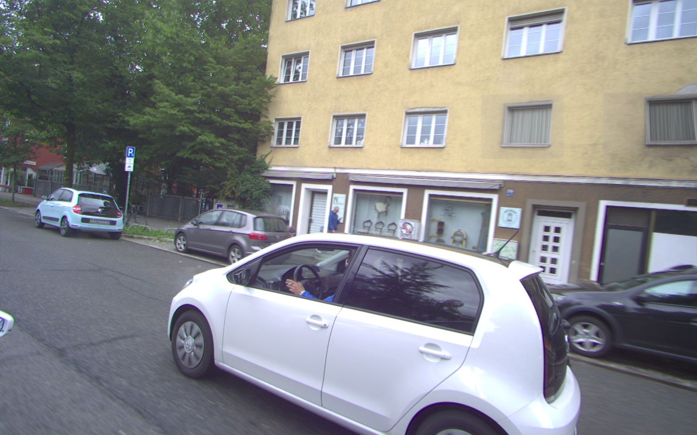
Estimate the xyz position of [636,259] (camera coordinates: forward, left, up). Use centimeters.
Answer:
(1075, -859, -91)

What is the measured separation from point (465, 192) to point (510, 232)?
6.84 ft

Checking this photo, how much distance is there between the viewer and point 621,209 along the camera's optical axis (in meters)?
10.9

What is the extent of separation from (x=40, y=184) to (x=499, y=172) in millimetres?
37819

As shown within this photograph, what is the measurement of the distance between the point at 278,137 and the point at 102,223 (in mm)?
8922

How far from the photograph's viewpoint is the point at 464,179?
1302 centimetres

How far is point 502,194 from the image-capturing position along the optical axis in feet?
41.1

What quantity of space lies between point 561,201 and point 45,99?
2405 cm

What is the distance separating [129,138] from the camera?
820 inches

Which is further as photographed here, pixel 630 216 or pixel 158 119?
pixel 158 119

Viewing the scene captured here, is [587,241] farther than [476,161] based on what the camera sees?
No

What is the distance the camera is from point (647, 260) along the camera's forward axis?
416 inches

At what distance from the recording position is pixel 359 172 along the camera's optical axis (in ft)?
50.6

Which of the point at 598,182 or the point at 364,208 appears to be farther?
the point at 364,208

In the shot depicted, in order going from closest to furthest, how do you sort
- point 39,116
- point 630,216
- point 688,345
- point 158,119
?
1. point 688,345
2. point 630,216
3. point 158,119
4. point 39,116

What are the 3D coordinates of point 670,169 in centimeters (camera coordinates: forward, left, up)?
(1030, -922, 159)

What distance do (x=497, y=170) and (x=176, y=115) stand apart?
13.4 metres

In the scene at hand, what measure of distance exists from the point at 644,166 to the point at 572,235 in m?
2.72

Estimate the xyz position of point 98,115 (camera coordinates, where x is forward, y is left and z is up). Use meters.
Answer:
(19.20, 13.47, 5.75)

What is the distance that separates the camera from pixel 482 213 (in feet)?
43.4

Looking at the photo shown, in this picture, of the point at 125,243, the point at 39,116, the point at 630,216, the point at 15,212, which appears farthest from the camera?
the point at 15,212

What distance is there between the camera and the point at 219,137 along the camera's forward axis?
18507 millimetres

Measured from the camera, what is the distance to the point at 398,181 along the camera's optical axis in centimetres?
1432
